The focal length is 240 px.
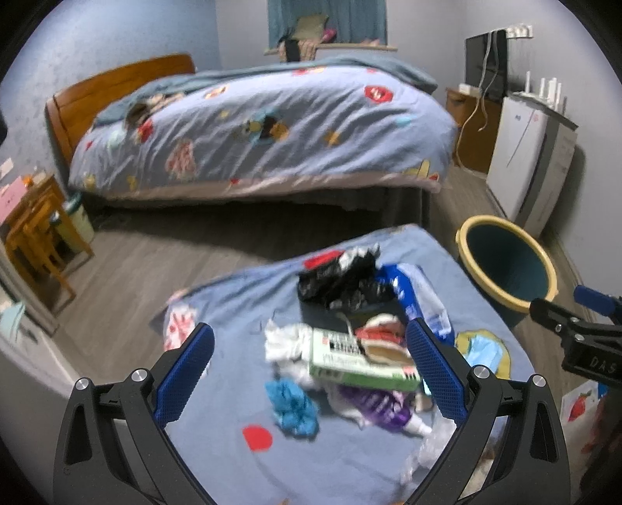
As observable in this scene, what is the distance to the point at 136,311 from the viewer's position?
632 mm

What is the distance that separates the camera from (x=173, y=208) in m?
1.05

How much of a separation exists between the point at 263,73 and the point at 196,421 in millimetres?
1018

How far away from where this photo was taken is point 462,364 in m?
0.07

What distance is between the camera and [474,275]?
13.55 inches

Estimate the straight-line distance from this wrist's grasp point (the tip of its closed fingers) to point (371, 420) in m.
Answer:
0.20

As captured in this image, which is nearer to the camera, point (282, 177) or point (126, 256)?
point (282, 177)

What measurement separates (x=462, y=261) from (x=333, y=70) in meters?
0.65

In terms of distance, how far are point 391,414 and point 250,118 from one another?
0.73 meters

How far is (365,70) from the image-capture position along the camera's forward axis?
1.811 feet

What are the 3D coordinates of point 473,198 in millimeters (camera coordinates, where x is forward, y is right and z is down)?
(993, 830, -297)

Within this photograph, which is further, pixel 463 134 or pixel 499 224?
pixel 463 134

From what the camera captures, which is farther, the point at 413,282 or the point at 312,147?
the point at 312,147

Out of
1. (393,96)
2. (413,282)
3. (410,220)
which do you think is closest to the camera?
(413,282)

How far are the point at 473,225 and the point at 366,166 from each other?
276mm

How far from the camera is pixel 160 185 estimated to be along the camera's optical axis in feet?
2.52

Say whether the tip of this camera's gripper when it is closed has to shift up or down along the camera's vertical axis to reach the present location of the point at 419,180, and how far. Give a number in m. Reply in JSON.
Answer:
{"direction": "up", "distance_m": 0.191}

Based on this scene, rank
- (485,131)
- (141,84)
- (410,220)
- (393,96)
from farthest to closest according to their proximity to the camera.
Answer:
(141,84) > (485,131) > (410,220) > (393,96)

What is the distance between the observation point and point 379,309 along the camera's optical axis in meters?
0.31

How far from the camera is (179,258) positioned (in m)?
0.80

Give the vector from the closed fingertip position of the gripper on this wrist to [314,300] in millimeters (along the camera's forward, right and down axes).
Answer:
(181, 5, 23)

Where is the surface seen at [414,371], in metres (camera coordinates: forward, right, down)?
(0.236, 0.120, 0.134)

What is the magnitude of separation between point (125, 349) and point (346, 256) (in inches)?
28.10

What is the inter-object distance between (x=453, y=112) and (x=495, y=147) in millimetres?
544

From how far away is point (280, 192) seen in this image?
0.64 metres

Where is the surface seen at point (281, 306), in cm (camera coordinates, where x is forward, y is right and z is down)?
(35.9, -4.5, 7.6)

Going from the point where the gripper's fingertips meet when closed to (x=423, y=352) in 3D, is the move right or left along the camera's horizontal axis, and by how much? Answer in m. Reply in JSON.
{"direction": "right", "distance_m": 0.049}
